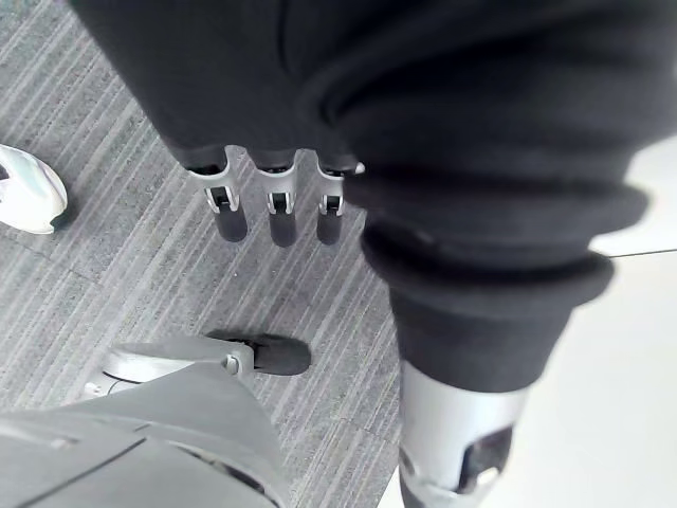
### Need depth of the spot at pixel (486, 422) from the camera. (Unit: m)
0.069 m.

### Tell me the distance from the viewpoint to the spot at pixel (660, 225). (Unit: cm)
38.2 cm.

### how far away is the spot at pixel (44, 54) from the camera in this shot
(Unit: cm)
50.3 cm.

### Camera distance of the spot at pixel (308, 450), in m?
0.593 m.

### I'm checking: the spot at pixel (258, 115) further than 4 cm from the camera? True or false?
True.

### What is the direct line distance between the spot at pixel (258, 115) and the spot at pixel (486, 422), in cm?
7.9 cm.

